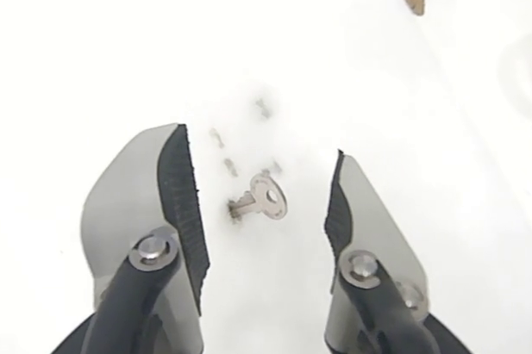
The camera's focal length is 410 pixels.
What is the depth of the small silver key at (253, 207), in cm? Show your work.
Physical size ≈ 2.5 cm
Edges: (236, 220), (280, 188)
Apparent size = √((280 - 236)² + (220 - 188)²) = 54 px
Depth = focal length · physical size / apparent size = 410 · 2.5 / 54 = 19.0 cm
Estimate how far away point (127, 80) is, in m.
0.184
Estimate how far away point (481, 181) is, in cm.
18.1
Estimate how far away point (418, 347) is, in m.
0.066
